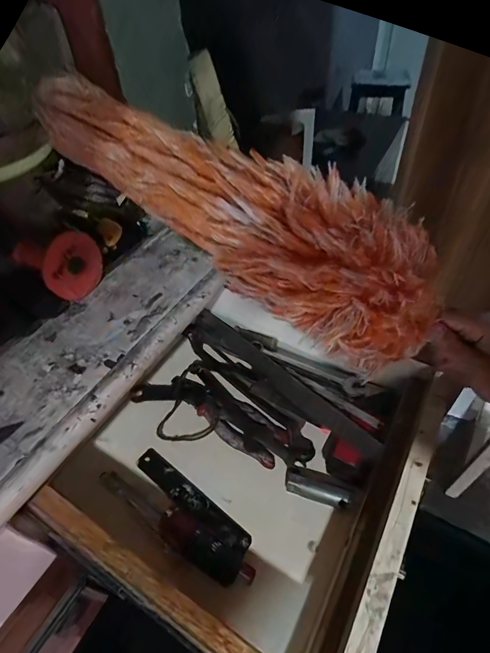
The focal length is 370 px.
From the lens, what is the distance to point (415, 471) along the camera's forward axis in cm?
32.7

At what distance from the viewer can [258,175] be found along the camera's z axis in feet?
0.901

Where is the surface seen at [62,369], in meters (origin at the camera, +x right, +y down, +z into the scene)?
(-0.185, 0.044, 0.379)

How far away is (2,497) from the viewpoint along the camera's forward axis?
11.86 inches

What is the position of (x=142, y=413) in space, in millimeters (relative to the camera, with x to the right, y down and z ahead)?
(-133, 113, 483)

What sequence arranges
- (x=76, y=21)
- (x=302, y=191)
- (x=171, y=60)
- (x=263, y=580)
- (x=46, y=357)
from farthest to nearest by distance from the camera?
(x=171, y=60), (x=76, y=21), (x=46, y=357), (x=263, y=580), (x=302, y=191)

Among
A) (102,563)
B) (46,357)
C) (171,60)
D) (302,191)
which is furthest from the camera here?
(171,60)

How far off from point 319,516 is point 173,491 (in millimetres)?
161

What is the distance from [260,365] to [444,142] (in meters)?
0.335

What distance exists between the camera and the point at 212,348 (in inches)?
21.72

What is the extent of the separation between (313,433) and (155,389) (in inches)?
8.49

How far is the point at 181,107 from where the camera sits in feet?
1.850

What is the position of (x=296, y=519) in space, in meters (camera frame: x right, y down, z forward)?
(0.054, 0.203, 0.393)

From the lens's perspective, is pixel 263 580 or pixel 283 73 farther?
pixel 283 73

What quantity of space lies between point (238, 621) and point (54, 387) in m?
0.272

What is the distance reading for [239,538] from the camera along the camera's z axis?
14.98 inches

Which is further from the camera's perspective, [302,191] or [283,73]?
[283,73]

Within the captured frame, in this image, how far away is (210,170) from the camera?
0.276 metres

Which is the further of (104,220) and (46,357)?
(104,220)

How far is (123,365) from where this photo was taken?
1.250ft

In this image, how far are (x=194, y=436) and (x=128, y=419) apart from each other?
0.090 metres

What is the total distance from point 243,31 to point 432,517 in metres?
0.704

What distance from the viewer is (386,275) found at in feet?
0.882
